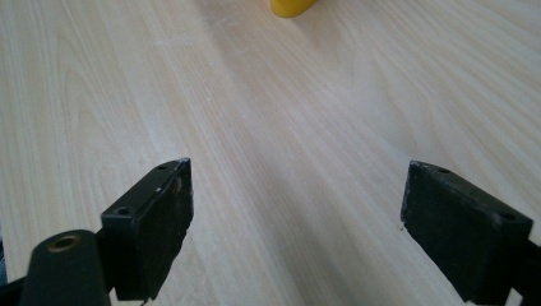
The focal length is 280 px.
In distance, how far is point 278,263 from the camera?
0.477ft

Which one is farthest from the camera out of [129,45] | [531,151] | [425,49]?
[129,45]

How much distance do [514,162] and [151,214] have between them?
179mm

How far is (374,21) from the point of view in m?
0.189

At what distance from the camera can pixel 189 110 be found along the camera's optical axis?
0.607ft

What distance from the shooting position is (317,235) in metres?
0.148

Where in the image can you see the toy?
(290, 5)

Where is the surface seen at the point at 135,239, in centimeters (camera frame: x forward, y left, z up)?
(6.2, 3.0, -2.0)

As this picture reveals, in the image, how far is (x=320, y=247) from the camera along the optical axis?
145 mm

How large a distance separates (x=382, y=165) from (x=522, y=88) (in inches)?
3.72

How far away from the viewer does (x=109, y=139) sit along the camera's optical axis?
186 mm

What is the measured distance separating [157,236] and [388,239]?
0.386 ft

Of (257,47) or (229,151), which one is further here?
(257,47)

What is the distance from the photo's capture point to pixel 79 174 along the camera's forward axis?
0.590 ft

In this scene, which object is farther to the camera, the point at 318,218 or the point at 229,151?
the point at 229,151

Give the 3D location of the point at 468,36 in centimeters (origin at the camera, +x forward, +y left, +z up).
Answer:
(17.6, -12.7, 7.4)

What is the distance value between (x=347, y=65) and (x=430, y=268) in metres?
0.125

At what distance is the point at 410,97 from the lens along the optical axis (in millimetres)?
166
